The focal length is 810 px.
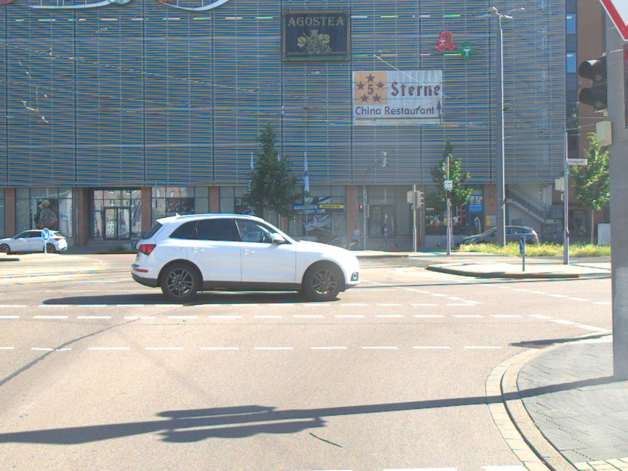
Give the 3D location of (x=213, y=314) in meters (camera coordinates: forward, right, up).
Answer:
(13.32, -1.66, -1.24)

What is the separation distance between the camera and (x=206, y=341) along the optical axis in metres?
10.5

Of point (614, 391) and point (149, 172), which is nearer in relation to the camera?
point (614, 391)

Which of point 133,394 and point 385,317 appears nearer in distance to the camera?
point 133,394

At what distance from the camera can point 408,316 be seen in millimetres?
13592

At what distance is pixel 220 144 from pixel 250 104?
389 cm

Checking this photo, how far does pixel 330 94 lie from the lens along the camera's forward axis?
6265 cm

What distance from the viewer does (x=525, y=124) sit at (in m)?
64.2

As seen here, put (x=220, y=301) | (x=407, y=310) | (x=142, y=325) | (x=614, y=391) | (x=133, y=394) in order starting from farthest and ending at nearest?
(x=220, y=301), (x=407, y=310), (x=142, y=325), (x=614, y=391), (x=133, y=394)

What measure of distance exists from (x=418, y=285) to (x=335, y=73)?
44.9m

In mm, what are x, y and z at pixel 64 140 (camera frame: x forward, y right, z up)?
(61513, -19392, 6998)

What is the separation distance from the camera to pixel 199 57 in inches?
2442

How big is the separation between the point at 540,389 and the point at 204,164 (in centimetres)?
5579

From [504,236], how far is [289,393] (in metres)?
37.6

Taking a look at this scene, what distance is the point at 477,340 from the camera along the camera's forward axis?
441 inches

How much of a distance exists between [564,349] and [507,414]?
3.82m

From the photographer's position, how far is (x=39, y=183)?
61.4m

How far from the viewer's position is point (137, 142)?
61.8 meters

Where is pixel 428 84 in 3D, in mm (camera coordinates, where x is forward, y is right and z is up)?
(62931, 8807, 11142)

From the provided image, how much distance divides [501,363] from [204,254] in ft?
24.2

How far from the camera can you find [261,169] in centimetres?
5335

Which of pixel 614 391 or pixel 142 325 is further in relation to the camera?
pixel 142 325

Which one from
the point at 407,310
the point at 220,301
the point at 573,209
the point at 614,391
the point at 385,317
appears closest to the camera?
the point at 614,391
